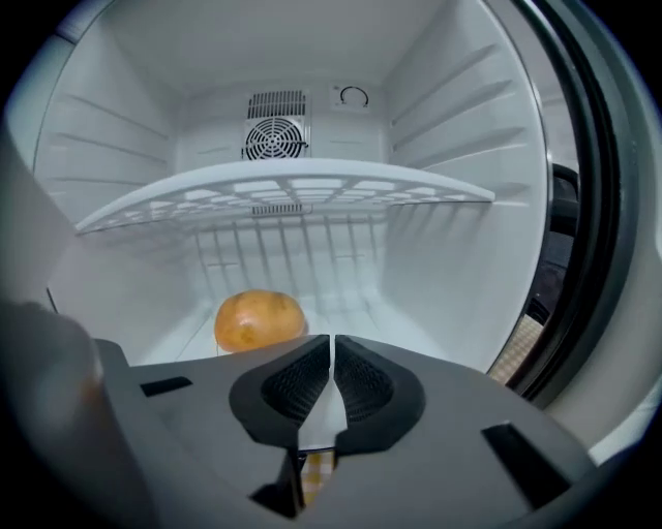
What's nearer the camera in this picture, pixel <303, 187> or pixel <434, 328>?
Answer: pixel <303, 187>
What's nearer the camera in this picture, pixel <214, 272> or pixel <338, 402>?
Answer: pixel <338, 402>
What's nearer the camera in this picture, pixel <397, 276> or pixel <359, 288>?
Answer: pixel <397, 276>
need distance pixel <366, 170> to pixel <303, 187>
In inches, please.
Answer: 1.6 inches
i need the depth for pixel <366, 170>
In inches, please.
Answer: 2.5 inches
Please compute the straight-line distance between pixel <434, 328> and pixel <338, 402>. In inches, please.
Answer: 5.1 inches
